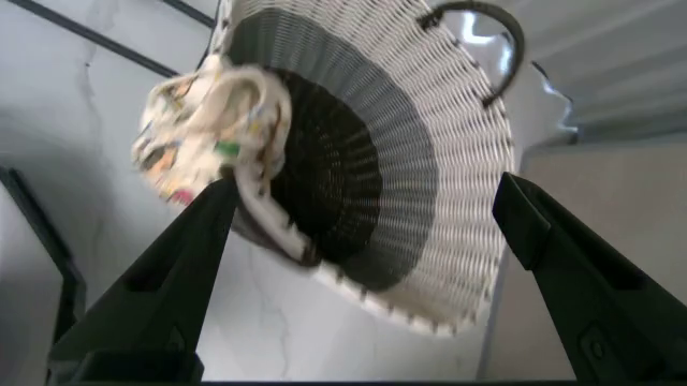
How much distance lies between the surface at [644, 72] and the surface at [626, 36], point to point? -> Somewhere around 17.3 cm.
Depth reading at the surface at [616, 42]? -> That's 102.2 cm.
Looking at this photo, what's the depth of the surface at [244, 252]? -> The depth is 74.8 cm.
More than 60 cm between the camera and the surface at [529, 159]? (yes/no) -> Yes.
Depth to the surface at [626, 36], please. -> Maybe 99.3 cm.
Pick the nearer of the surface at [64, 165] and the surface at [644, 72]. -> The surface at [64, 165] is the nearer one.
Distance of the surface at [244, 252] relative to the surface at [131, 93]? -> 38.3 cm
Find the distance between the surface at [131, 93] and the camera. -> About 66.5 cm from the camera.
